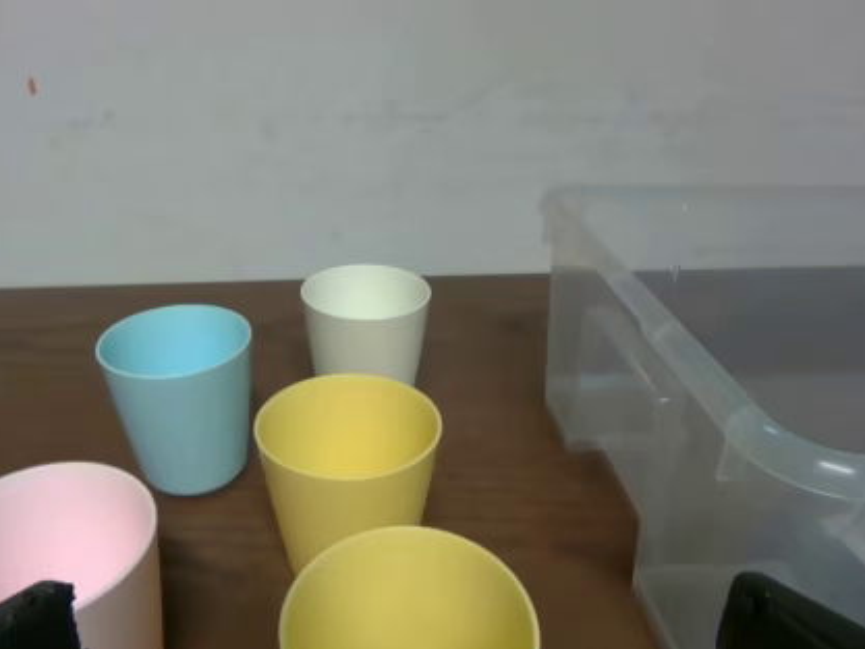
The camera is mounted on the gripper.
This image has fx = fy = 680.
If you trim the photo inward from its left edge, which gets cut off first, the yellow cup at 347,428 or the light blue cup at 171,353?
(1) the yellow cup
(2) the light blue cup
(2) the light blue cup
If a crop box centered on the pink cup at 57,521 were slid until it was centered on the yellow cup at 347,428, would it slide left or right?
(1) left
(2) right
(2) right
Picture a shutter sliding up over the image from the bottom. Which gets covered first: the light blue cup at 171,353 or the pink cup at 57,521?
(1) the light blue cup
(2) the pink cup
(2) the pink cup
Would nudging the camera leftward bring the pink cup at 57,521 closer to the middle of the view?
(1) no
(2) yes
(2) yes
